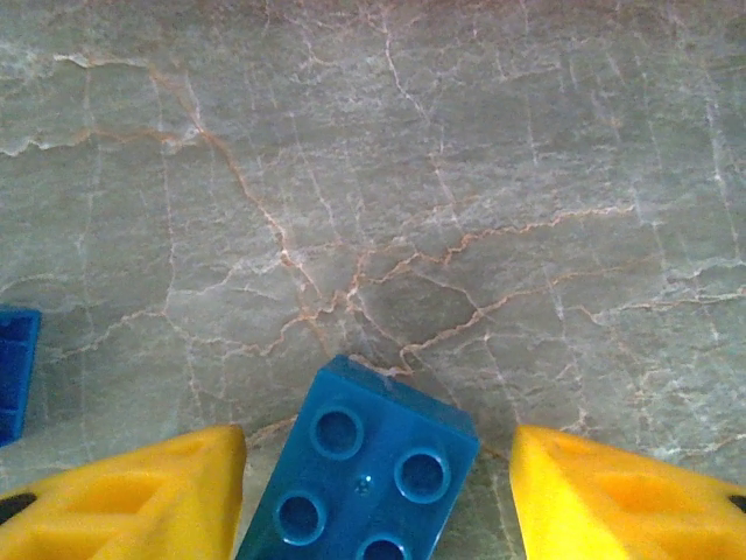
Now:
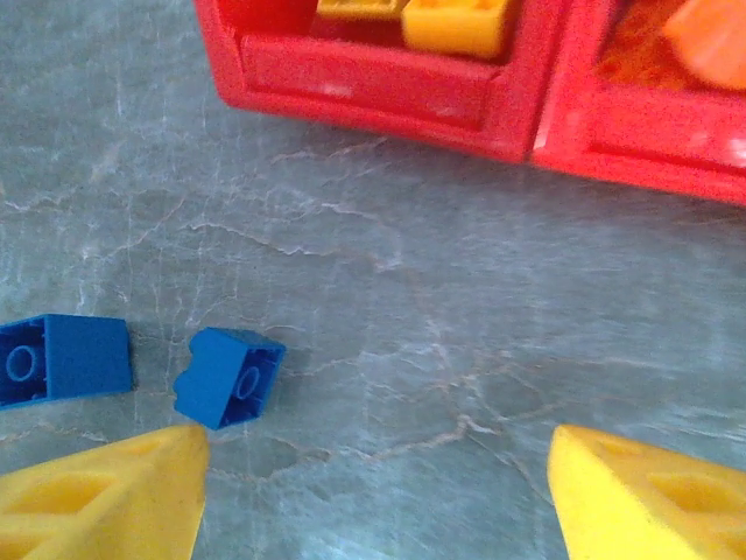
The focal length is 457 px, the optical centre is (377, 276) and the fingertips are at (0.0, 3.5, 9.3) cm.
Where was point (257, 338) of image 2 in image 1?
out of view
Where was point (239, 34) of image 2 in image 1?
out of view
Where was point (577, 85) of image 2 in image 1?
out of view
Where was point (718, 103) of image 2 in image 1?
out of view
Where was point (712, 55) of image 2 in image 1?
out of view
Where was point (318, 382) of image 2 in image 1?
[108, 357]
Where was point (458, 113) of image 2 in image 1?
out of view
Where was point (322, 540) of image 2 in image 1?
out of view
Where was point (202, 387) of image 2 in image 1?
out of view
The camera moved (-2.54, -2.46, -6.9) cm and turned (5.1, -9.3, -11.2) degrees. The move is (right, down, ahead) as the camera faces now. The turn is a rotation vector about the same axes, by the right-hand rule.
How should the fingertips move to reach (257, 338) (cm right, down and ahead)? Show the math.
Match in image 1: out of view, so can't triangulate
Depth by eye ≈ 17.7 cm
Right of the camera = (x − centre x) × depth ÷ focal length = (257 − 377) × 17.7 ÷ 457 = -4.6 cm
Down from the camera = (y − centre y) × depth ÷ focal length = (338 − 276) × 17.7 ÷ 457 = 2.4 cm
Offset = (right, down, depth) − fingertips = (-4.6, 2.4, 17.7) − (0.0, 3.5, 9.3) = (-4.6, -1.1, 8.4) cm
Between the fingers? no
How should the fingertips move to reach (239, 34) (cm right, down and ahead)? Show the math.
Match in image 1: out of view, so can't triangulate
Depth by eye ≈ 16.1 cm
Right of the camera = (x − centre x) × depth ÷ focal length = (239 − 377) × 16.1 ÷ 457 = -4.9 cm
Down from the camera = (y − centre y) × depth ÷ focal length = (34 − 276) × 16.1 ÷ 457 = -8.5 cm
Offset = (right, down, depth) − fingertips = (-4.9, -8.5, 16.1) − (0.0, 3.5, 9.3) = (-4.9, -12.0, 6.8) cm
Between the fingers? no
